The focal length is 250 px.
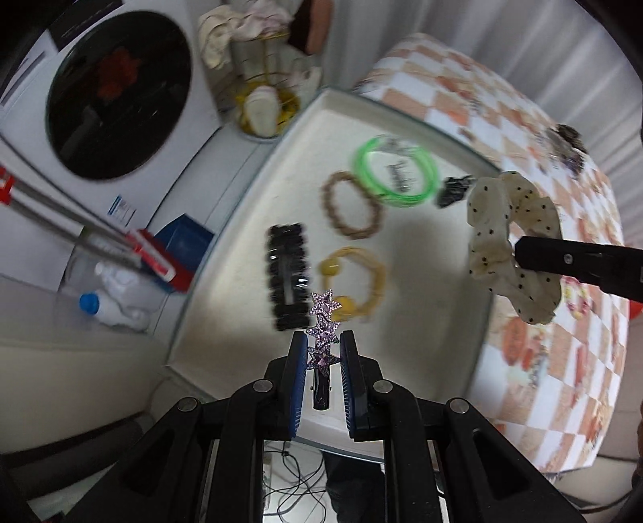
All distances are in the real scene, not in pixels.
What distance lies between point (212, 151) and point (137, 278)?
59.3 cm

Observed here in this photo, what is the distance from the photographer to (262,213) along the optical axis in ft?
0.646

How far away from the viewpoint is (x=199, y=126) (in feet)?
2.371

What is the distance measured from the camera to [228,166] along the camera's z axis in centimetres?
84.0

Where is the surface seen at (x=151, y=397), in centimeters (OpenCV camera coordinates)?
(-58.2, 41.2, 60.8)

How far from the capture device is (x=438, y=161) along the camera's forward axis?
227 millimetres

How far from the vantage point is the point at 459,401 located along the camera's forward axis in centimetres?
6.6

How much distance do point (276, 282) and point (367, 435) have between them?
0.129 m

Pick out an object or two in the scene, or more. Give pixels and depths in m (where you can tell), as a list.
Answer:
- yellow hair tie [358, 277]
- black beaded clip [287, 274]: 0.179 m
- brown bead bracelet [353, 209]
- small black clip [454, 189]: 0.202 m
- green bangle [395, 174]
- purple star hair clip [323, 322]: 0.123 m

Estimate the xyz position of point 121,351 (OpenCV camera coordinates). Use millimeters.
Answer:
(-498, 189, 435)

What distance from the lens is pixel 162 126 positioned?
1.793ft

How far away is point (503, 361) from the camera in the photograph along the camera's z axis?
0.189 metres

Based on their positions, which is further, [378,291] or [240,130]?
[240,130]

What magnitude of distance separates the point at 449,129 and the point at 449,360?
10.77 inches

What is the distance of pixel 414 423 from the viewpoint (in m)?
0.060

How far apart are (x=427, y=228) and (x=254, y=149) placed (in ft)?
2.901

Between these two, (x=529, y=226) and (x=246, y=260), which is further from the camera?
(x=246, y=260)

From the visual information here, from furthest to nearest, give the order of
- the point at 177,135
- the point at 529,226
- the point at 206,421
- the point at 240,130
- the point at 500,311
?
1. the point at 240,130
2. the point at 177,135
3. the point at 500,311
4. the point at 529,226
5. the point at 206,421
